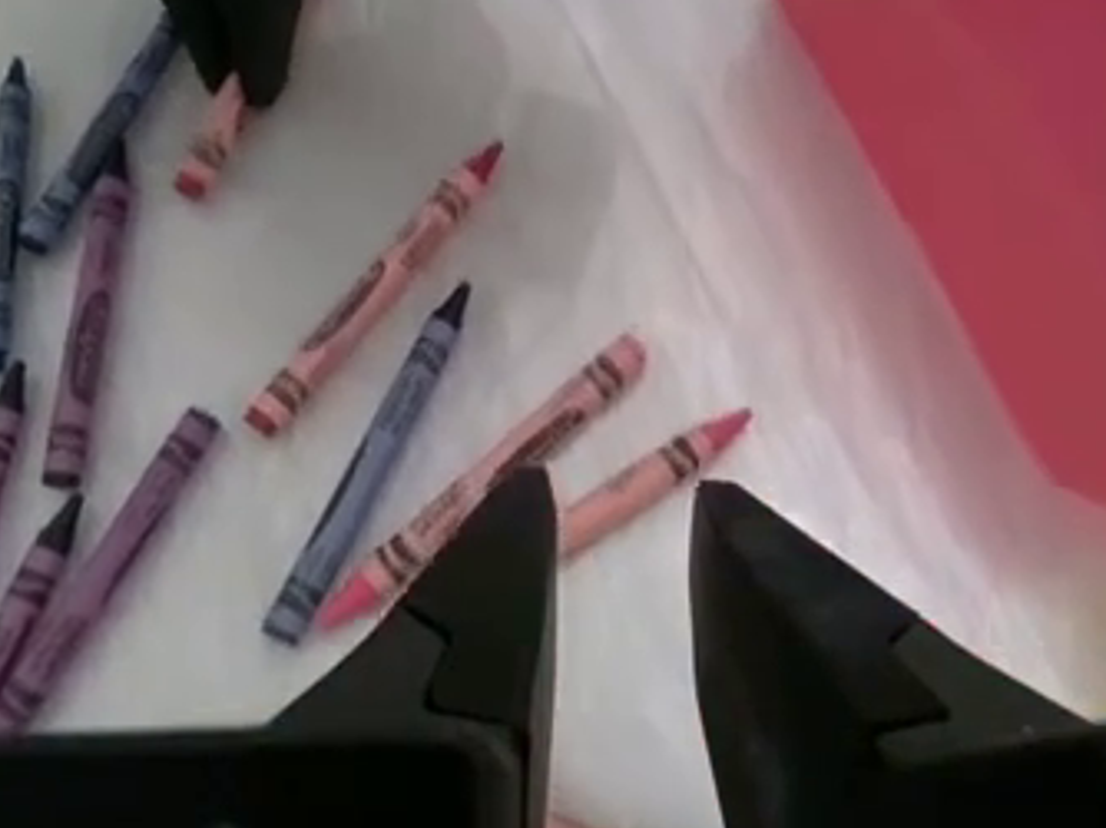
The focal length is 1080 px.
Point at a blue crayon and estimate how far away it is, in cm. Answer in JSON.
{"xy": [385, 442], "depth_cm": 24.5}
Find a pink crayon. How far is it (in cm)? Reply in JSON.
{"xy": [428, 226], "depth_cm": 26.5}
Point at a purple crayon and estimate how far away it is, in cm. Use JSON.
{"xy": [97, 577], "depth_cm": 23.4}
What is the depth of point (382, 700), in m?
0.062
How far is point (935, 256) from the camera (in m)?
0.257
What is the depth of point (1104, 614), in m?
0.227
